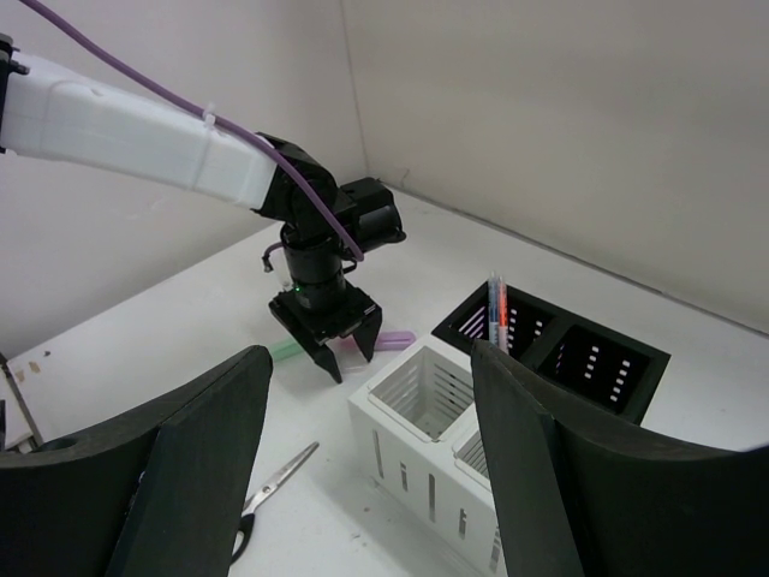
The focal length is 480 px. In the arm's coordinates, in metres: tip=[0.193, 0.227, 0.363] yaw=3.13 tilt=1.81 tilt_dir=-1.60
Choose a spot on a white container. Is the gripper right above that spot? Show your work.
White container: at (417, 468)
Spot straight below the gripper: below the picture
Gap right in the picture: about 0.009 m
Gap up in the picture: about 0.111 m
Picture right, in the arm's axes = (cos(yaw), sin(yaw)) = (cos(3.13), sin(3.13)) = (-1.000, 0.012)
Picture up, in the arm's axes = (-sin(yaw), cos(yaw)) = (-0.012, -1.000)
Move = gap right * picture right + gap up * picture up = 0.009 * (-1.000, 0.012) + 0.111 * (-0.012, -1.000) = (-0.010, -0.111) m
Target = tip + move = (0.193, 0.227) + (-0.010, -0.111) = (0.183, 0.116) m
Distance to move = sqrt((-0.010)^2 + (-0.111)^2) = 0.111 m
Lined up (within 0.02 m)? 0.111 >= 0.02, so no
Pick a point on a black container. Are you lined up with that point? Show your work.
Black container: at (615, 372)
Spot straight below the gripper: below the picture
Gap right in the picture: about 0.204 m
Gap up in the picture: about 0.210 m
Picture right, in the arm's axes = (cos(yaw), sin(yaw)) = (cos(3.13), sin(3.13)) = (-1.000, 0.012)
Picture up, in the arm's axes = (-sin(yaw), cos(yaw)) = (-0.012, -1.000)
Move = gap right * picture right + gap up * picture up = 0.204 * (-1.000, 0.012) + 0.210 * (-0.012, -1.000) = (-0.207, -0.208) m
Target = tip + move = (0.193, 0.227) + (-0.207, -0.208) = (-0.014, 0.019) m
Distance to move = sqrt((-0.207)^2 + (-0.208)^2) = 0.293 m
Lined up (within 0.02 m)? 0.293 >= 0.02, so no
